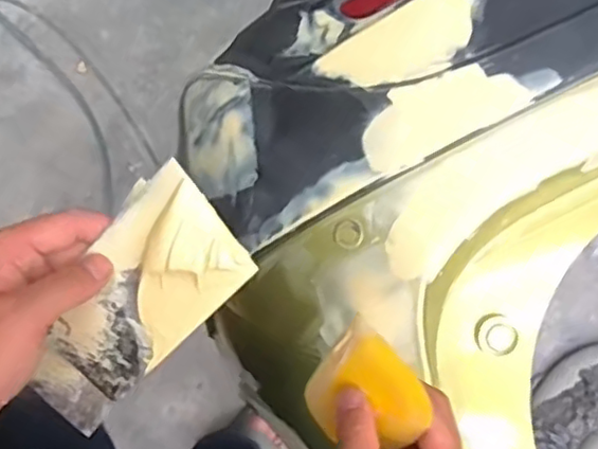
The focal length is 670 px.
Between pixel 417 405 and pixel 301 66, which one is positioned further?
pixel 301 66

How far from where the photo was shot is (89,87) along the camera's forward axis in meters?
1.574

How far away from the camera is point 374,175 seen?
1.902 feet

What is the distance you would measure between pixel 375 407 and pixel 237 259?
12.9cm

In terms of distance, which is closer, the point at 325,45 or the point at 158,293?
the point at 158,293

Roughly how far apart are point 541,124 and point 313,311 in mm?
245

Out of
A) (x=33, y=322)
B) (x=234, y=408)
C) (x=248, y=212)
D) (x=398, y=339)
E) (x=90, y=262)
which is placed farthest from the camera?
(x=234, y=408)

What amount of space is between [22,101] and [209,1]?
51.1 cm

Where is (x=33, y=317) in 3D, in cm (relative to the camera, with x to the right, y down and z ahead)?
(-13.1, 4.6, 32.9)

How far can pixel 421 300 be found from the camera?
1.860 feet

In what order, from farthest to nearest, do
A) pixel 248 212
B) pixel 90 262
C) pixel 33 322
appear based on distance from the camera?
pixel 248 212, pixel 90 262, pixel 33 322

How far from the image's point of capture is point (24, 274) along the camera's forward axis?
1.144 ft

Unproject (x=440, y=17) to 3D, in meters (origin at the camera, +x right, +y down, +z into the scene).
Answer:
(0.123, -0.180, 0.586)

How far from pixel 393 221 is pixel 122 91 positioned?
127.0 centimetres

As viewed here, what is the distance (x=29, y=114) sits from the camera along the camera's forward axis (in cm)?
158.9

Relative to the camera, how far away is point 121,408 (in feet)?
4.769

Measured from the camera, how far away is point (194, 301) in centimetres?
37.3

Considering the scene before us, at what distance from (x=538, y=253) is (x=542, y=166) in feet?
0.336

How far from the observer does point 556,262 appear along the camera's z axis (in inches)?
24.22

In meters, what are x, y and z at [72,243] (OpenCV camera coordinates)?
(-0.127, 0.010, 0.373)

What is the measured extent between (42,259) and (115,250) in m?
0.039

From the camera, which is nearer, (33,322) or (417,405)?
(33,322)

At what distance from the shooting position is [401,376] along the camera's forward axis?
384mm
